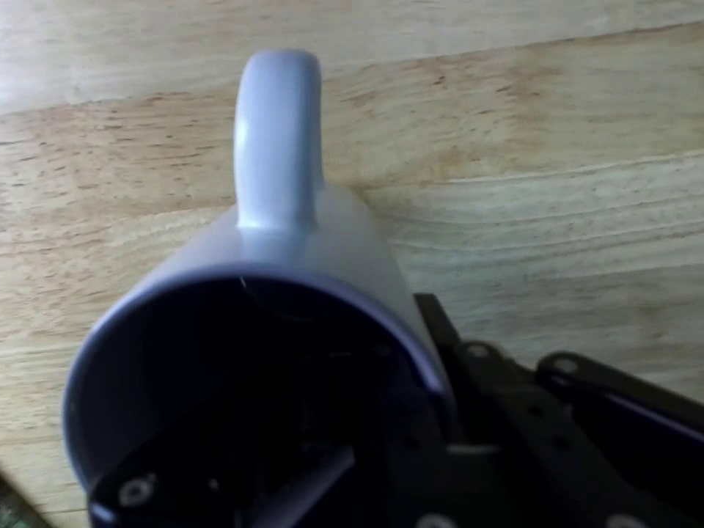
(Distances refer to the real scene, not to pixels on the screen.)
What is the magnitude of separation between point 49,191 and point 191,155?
0.222ft

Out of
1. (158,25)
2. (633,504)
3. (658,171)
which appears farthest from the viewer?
(658,171)

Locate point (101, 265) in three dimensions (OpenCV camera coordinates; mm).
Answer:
(-118, 1, 244)

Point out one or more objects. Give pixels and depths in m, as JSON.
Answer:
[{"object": "handle", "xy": [279, 139], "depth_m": 0.110}]

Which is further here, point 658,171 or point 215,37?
point 658,171

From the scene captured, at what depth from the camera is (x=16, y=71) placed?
0.221m

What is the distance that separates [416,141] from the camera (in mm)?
238

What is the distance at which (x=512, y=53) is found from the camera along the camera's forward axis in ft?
0.757

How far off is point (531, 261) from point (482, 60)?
0.300 ft

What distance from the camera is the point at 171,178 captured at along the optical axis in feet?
0.773

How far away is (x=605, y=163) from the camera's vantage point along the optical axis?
24.4 cm

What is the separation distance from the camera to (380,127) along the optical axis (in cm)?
23.5

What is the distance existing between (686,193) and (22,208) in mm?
297

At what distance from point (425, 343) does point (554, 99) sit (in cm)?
16.9

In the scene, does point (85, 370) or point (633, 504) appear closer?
point (633, 504)

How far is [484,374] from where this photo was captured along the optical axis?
0.122 meters

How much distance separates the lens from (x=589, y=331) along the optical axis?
26.4cm

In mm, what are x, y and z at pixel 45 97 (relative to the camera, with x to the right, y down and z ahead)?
(-133, -72, 224)
